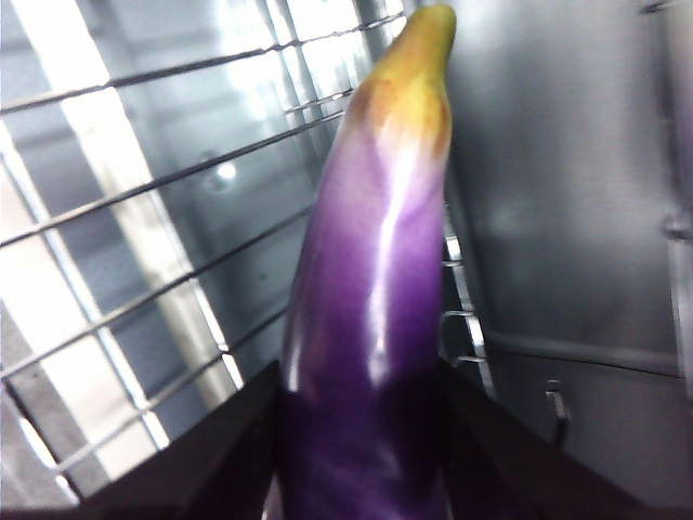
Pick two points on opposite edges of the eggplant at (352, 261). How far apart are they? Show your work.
Physical size ≈ 2.9 cm
Edge pixels: (299, 260), (441, 263)
Size in pixels = √((441 − 299)² + (263 − 260)²) = 142 px
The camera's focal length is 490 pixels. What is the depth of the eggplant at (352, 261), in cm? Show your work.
Distance = focal length × physical size / size in pixels = 490 × 2.9 / 142 = 10.0 cm
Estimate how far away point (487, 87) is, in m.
0.23
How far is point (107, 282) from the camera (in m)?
0.18
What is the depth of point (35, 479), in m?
0.16
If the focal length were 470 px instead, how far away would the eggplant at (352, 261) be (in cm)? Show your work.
Distance = focal length × physical size / size in pixels = 470 × 2.9 / 142 = 9.6 cm
